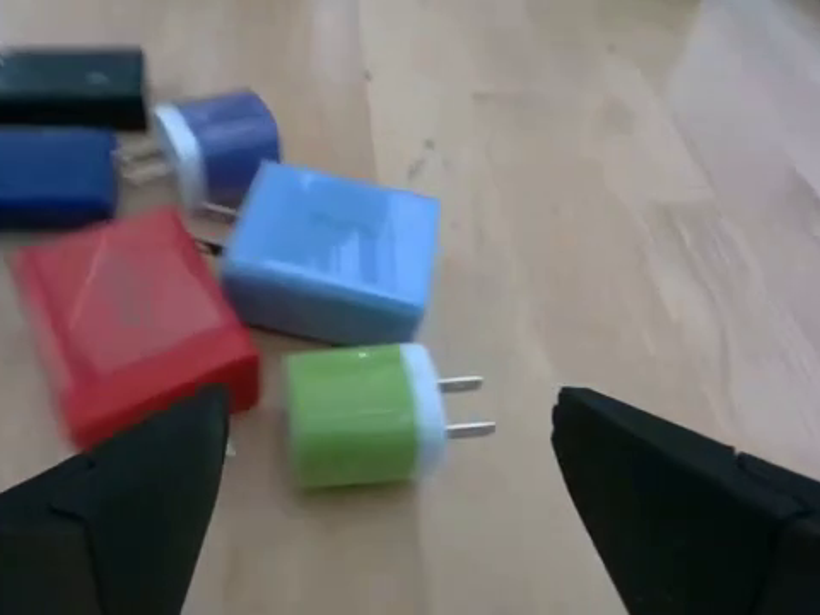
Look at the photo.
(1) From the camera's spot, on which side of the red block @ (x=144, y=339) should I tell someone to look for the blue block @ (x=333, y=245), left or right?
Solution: Right.
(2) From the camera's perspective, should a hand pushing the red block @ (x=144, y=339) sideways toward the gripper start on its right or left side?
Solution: Left.
